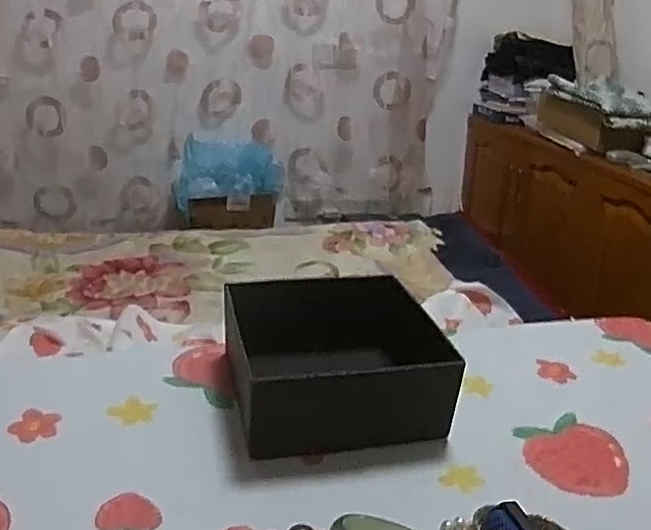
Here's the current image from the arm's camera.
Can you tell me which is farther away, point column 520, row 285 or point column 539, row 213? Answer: Point column 539, row 213.
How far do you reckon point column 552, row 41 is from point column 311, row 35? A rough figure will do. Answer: About 1.0 m.
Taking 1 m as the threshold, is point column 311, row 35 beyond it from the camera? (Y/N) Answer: Y.
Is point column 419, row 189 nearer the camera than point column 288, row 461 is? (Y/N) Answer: N.
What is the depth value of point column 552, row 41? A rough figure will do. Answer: About 2.3 m.
